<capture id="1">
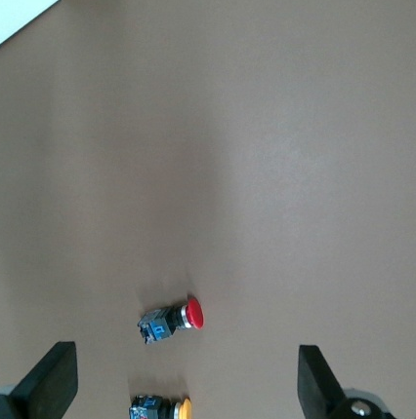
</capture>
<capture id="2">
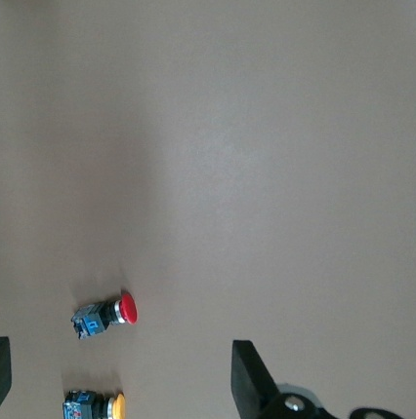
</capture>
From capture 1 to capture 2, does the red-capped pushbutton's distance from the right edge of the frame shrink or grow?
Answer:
Grow.
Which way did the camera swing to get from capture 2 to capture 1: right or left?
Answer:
Left.
